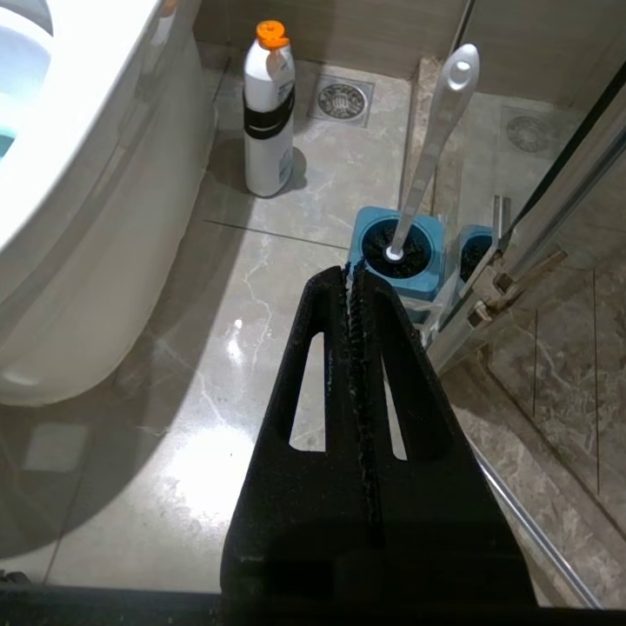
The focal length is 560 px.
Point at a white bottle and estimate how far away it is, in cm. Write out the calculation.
Location: (267, 114)
Opposite edges: (243, 108), (294, 108)
Span in pixels = 294 - 243 = 51 px
Actual span ≈ 6.7 cm
Depth = focal length * actual span / span in pixels = 560 * 6.7 / 51 = 73.6 cm
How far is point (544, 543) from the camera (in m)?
0.625
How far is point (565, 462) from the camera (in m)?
0.691
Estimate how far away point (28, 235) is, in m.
0.363
